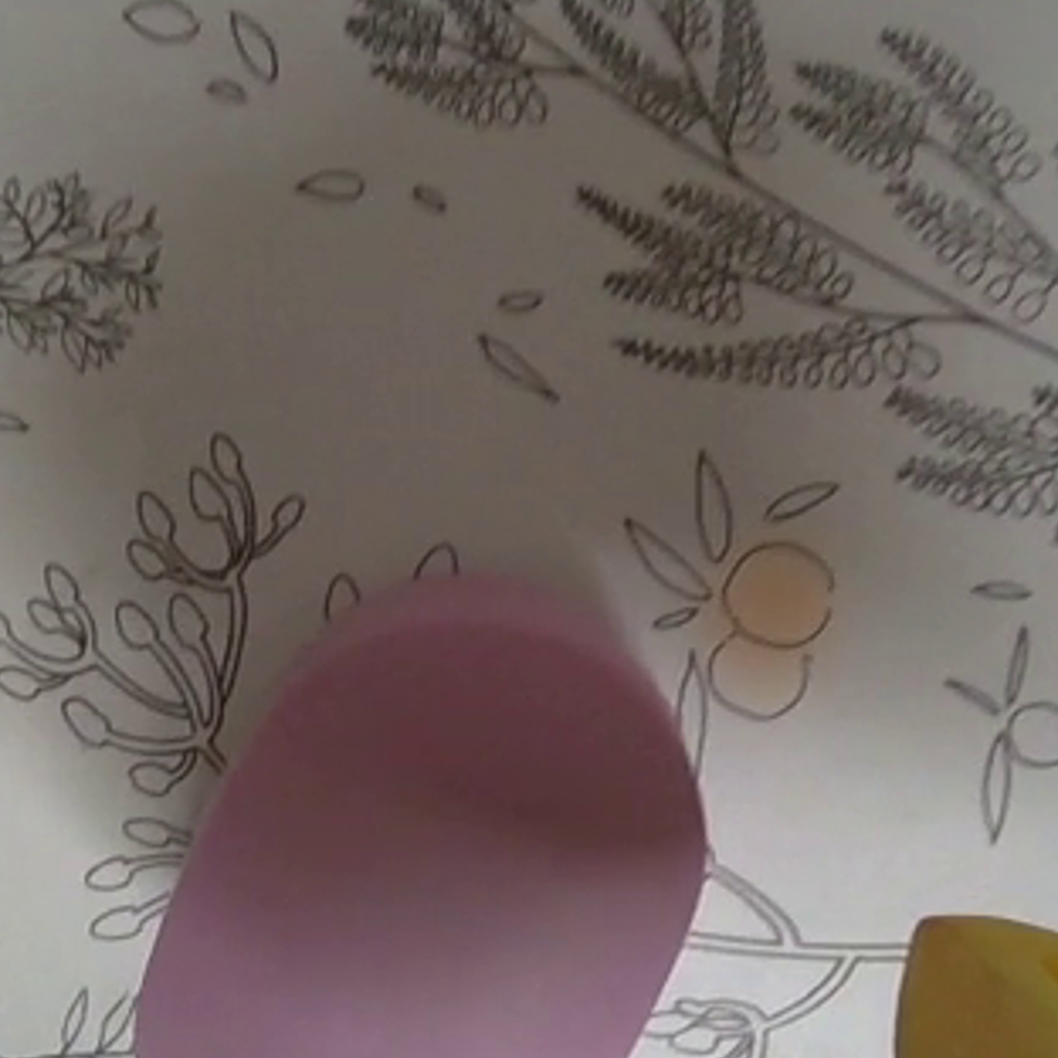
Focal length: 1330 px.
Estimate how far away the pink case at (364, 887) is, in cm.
11.0
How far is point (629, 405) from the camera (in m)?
0.12
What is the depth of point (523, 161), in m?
0.12
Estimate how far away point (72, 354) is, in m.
0.13
